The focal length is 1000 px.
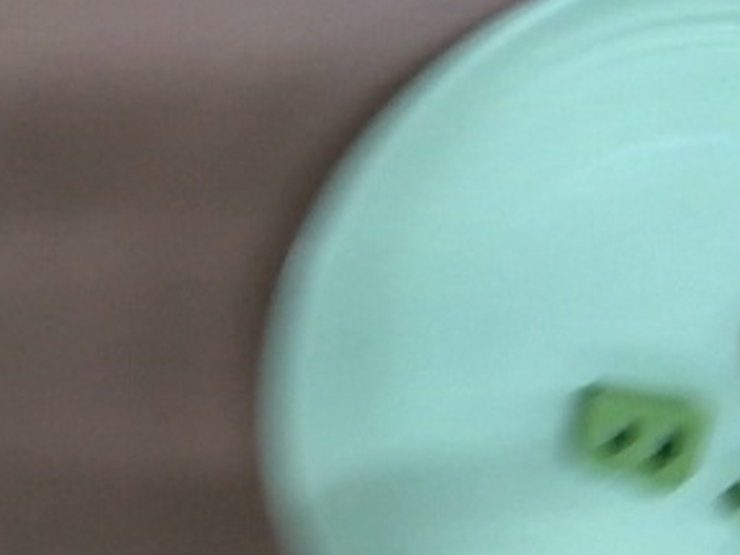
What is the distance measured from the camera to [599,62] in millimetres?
218

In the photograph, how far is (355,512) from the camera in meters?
0.23

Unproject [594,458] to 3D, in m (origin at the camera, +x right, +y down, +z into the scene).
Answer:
(0.054, 0.044, 0.240)

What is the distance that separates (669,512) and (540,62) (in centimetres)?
11.7

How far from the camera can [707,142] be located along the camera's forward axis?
0.742ft

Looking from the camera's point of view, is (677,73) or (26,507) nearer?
(677,73)

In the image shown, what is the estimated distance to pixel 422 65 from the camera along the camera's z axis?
0.733 ft

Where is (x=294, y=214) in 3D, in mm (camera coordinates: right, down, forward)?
(-18, -14, 230)

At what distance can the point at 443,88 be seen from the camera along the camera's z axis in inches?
7.96

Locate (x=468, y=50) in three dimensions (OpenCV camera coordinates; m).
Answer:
(0.019, -0.044, 0.198)

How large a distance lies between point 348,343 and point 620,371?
2.62 inches

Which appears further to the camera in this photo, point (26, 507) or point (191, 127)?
point (26, 507)

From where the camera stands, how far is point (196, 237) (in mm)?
230

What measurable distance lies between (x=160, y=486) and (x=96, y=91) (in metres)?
0.10

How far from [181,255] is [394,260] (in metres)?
0.05

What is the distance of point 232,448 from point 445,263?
70mm

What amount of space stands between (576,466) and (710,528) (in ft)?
0.13

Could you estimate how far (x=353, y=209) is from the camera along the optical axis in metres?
0.21

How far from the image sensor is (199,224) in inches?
9.03

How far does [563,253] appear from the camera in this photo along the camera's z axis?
0.23 m
